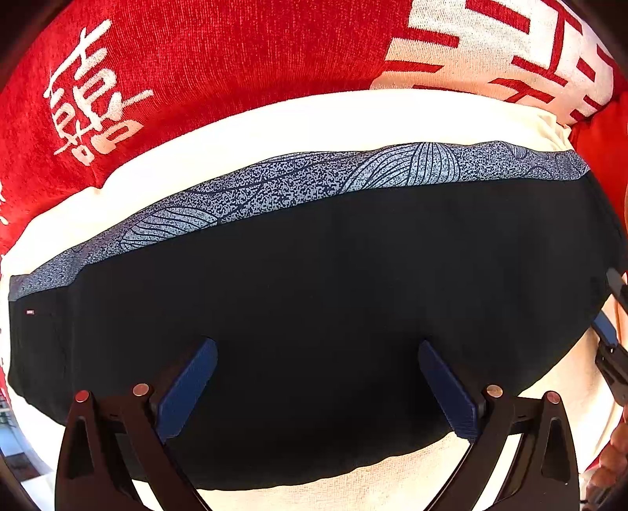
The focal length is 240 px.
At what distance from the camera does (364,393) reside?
0.349ft

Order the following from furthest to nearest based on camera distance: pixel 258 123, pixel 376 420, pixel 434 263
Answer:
pixel 258 123, pixel 434 263, pixel 376 420

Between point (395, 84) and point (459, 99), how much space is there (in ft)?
0.218

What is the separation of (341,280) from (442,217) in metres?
0.075

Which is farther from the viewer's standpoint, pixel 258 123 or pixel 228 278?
pixel 258 123

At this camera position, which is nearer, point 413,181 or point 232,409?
point 232,409

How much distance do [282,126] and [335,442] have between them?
0.206m

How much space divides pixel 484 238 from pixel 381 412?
121 mm

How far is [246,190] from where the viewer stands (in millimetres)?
141

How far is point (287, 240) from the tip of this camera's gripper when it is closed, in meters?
0.052

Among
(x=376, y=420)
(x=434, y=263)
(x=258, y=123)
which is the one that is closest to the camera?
(x=376, y=420)

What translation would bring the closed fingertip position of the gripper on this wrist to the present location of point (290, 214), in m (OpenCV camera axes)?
(-0.014, -0.066, 0.006)

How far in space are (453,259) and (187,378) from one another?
0.147m

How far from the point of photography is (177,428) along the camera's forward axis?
63 millimetres

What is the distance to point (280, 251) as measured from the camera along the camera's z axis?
0.432 ft

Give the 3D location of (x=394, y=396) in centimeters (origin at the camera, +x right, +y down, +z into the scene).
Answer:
(4.0, 6.3, 10.4)

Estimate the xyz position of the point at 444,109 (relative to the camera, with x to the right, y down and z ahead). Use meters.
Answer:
(0.113, -0.139, 0.155)

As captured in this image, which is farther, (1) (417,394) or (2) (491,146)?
(2) (491,146)

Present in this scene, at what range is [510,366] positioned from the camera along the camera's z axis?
0.100 metres

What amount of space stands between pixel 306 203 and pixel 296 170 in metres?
0.024

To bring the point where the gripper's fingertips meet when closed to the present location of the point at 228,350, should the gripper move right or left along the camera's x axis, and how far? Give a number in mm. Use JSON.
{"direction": "left", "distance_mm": 46}

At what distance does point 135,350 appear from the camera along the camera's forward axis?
12.1 cm

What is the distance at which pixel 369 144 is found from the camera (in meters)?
0.150

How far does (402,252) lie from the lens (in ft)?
0.414

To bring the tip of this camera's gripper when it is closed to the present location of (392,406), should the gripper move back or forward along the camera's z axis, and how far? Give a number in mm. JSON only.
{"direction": "back", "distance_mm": 28}

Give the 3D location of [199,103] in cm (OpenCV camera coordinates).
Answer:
(-9.5, -13.6, 14.8)

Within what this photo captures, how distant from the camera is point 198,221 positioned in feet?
0.463
